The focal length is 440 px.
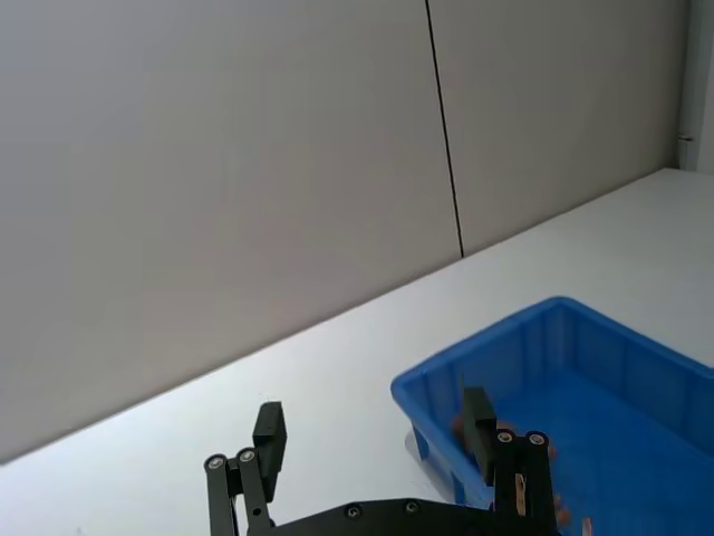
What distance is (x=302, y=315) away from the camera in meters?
0.553

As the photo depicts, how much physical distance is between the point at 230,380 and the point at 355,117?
328mm

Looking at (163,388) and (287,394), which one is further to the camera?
(163,388)

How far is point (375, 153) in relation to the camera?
20.68 inches

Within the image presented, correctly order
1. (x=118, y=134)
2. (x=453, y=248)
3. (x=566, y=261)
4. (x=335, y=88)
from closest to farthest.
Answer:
(x=118, y=134), (x=335, y=88), (x=566, y=261), (x=453, y=248)

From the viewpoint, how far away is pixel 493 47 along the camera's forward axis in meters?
0.543

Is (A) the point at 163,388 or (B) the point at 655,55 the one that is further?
(B) the point at 655,55

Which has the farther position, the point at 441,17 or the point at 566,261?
the point at 566,261

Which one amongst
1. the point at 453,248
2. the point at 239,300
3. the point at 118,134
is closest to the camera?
the point at 118,134

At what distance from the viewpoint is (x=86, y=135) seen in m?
0.401

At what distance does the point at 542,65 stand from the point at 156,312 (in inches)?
22.44

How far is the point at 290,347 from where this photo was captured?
52.1cm

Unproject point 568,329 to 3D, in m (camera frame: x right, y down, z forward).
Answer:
(0.180, 0.059, 0.376)

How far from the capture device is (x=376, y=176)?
53.6 centimetres

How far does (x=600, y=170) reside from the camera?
0.686m

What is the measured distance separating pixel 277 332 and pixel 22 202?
0.950 feet

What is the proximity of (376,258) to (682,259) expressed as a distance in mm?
361

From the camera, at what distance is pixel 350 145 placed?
0.510m

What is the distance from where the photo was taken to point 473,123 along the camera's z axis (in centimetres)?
56.8

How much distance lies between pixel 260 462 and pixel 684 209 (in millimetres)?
679

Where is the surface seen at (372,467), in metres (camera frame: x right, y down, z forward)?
(0.011, 0.168, 0.358)

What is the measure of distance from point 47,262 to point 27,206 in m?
0.056

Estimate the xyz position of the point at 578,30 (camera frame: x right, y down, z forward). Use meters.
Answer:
(0.294, -0.308, 0.581)
